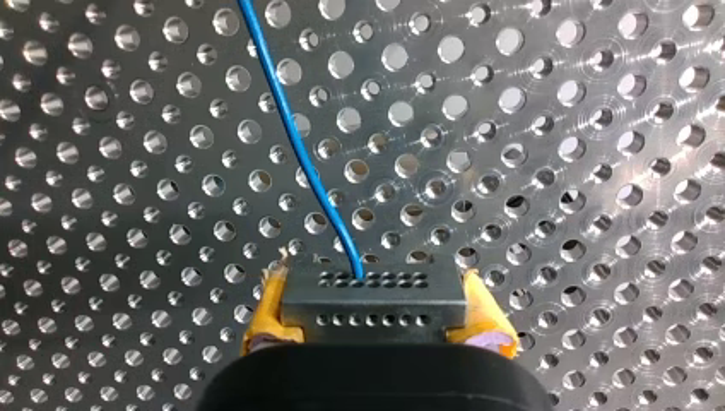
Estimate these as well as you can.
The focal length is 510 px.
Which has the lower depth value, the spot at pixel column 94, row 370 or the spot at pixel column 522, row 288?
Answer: The spot at pixel column 522, row 288
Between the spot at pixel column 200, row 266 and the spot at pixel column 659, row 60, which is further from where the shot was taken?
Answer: The spot at pixel column 200, row 266
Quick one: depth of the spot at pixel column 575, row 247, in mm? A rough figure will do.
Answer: ~203 millimeters
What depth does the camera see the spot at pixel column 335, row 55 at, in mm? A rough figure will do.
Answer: ~189 millimeters
